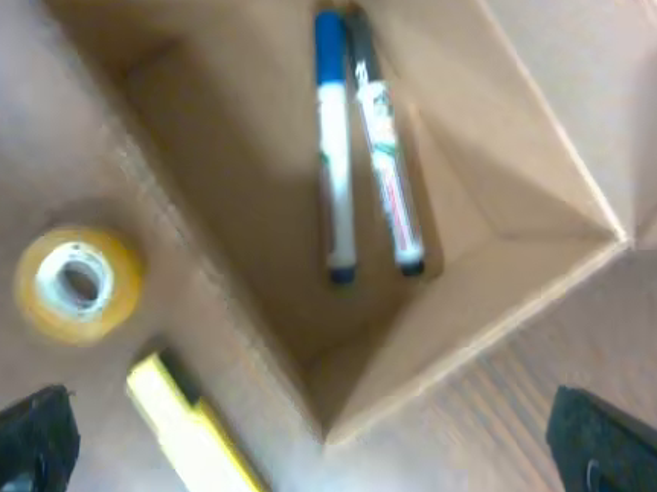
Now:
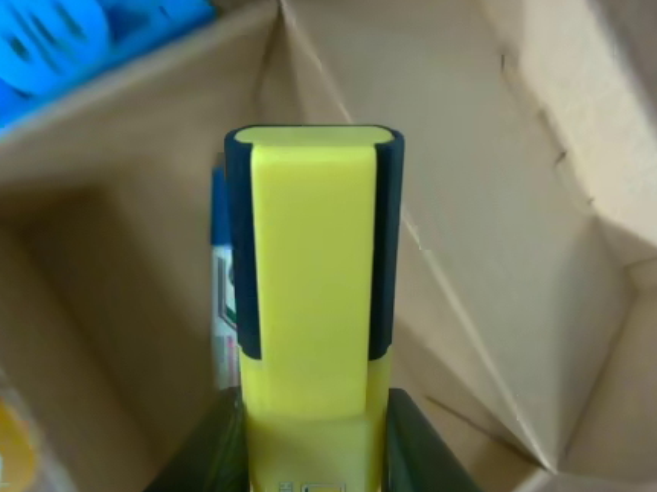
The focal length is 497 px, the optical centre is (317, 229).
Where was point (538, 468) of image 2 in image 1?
[608, 241]
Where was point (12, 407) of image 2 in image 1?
[129, 158]
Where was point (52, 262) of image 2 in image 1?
[145, 109]
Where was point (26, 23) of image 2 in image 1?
out of view
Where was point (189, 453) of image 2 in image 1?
on the gripper
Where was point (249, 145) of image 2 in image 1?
moved
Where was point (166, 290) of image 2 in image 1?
[247, 133]
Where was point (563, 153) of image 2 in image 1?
out of view
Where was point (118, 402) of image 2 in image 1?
[208, 233]
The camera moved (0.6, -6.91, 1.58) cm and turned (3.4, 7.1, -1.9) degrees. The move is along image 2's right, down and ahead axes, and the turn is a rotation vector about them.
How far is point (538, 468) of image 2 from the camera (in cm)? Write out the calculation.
Match in image 1: (608, 241)
Lens distortion: small
Without the rotation = (608, 241) rotated by (-3.4, -7.1, 1.9) degrees = (530, 277)
Disparity in y = 277 − 468 = -191 px
Pixels from centre = 277 − 229 = 48 px
Depth = (focal length × move down − pixels from centre × move ahead) ÷ disparity = (497 × (-6.91) − 48 × 1.58) ÷ (-191) = (-3434.27 − 75.84) ÷ (-191) = -3510.11 ÷ (-191) = 18.4 cm
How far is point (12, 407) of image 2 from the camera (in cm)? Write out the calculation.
Match in image 1: (129, 158)
Lens distortion: small
Without the rotation = (129, 158) rotated by (-3.4, -7.1, 1.9) degrees = (59, 177)
Disparity in y = 177 − 407 = -230 px
Pixels from centre = 177 − 229 = -52 px
Depth = (focal length × move down − pixels from centre × move ahead) ÷ disparity = (497 × (-6.91) − (-52) × 1.58) ÷ (-230) = (-3434.27 − (-82.16)) ÷ (-230) = -3352.11 ÷ (-230) = 14.6 cm
